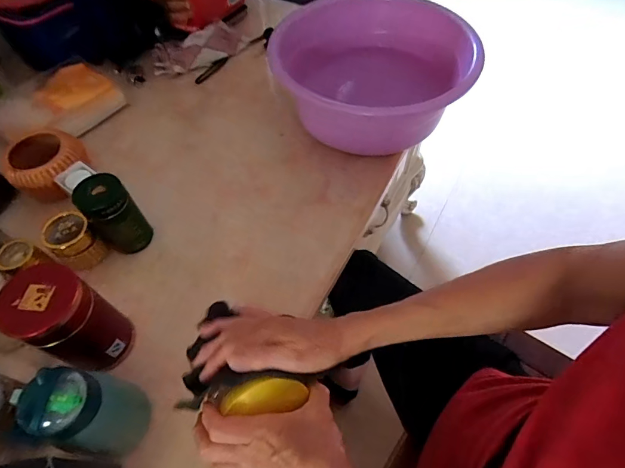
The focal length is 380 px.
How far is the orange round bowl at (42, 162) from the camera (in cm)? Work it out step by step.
Edges: (4, 166), (90, 166)
True size ~ 13.6 cm
Size in pixels = 90 - 4 = 86 px
Distance from the camera = focal length * true size / size in pixels = 380 * 13.6 / 86 = 60.1 cm
